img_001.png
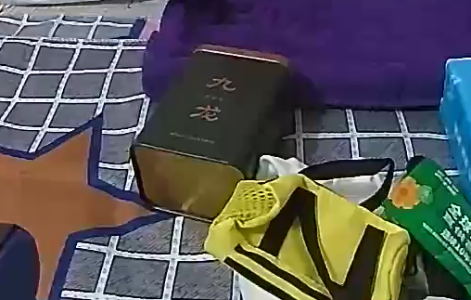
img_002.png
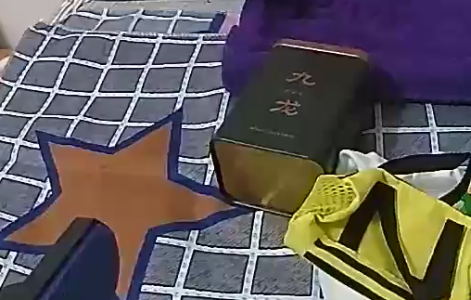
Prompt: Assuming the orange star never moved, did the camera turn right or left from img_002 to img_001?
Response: right

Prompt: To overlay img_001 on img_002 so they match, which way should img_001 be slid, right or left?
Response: right

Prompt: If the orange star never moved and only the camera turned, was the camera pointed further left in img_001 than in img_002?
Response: no

